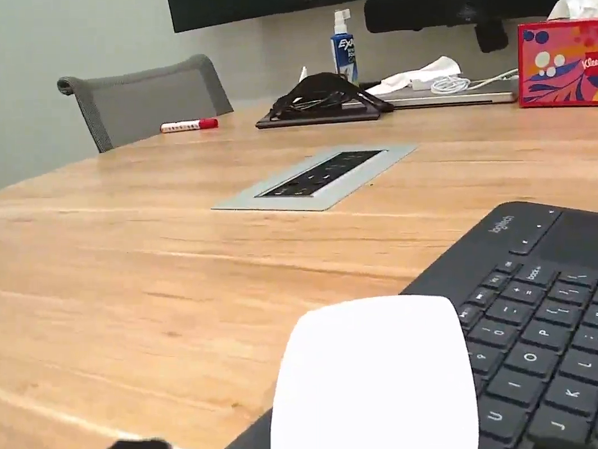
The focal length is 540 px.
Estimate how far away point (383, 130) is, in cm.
76.9
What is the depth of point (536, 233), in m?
0.298
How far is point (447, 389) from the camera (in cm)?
16.8
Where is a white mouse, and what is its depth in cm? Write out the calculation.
Pixel: (375, 404)
Opposite edges: (272, 415), (475, 398)
Size in pixels = sqrt((475 - 272)^2 + (415 - 398)^2) = 204 px
True size ≈ 6.2 cm
Distance from the camera = focal length * true size / size in pixels = 540 * 6.2 / 204 = 16.4 cm
